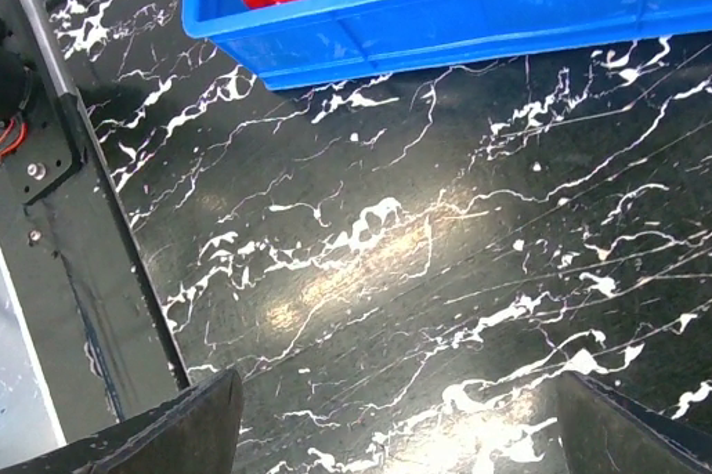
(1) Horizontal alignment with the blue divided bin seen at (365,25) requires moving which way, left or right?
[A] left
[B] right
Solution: [A]
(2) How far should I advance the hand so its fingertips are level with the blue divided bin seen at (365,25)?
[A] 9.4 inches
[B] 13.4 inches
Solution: [A]
